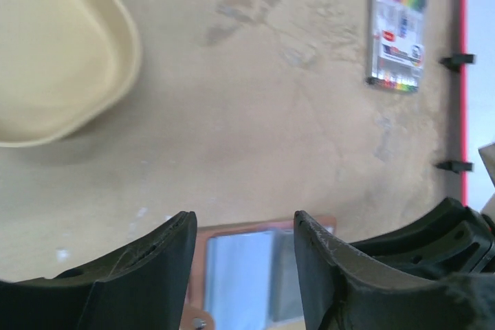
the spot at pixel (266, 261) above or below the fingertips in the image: below
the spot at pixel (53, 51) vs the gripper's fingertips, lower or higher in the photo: higher
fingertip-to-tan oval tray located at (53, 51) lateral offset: 0.117 metres to the left
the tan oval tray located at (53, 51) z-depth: 0.177 metres
